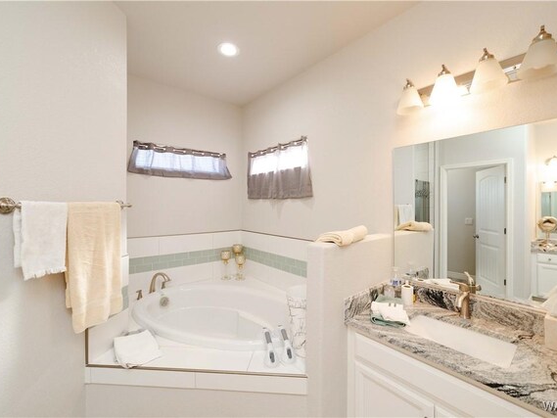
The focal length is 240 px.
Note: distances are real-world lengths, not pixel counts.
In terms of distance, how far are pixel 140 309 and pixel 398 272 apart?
81.0 inches

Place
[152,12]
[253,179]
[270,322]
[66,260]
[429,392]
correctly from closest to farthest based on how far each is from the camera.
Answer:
[429,392] → [66,260] → [152,12] → [270,322] → [253,179]

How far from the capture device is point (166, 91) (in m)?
2.60

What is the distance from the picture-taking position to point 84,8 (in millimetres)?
1405

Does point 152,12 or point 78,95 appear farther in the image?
point 152,12

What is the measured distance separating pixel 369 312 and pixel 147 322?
1.60m

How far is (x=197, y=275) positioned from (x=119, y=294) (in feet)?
4.46

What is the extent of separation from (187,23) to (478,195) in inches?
86.6

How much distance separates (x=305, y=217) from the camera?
2.33 metres

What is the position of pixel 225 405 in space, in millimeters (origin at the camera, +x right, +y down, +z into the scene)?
(-295, 1112, 1359)

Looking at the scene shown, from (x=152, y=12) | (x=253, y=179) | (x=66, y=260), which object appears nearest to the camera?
(x=66, y=260)

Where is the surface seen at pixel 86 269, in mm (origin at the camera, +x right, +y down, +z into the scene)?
(-1009, 321, 1293)

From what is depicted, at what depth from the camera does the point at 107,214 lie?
4.53 ft

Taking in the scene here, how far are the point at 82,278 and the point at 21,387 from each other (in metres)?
0.51

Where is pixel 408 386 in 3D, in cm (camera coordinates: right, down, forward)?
(58, 79, 105)

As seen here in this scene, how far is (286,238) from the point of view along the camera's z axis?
2.52 m

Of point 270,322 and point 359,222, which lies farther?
point 270,322

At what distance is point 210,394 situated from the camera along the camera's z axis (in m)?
1.37

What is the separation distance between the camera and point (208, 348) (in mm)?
1562

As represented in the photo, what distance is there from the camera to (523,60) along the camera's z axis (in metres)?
1.08

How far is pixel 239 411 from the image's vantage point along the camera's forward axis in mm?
1343

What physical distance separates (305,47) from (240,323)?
2.58m
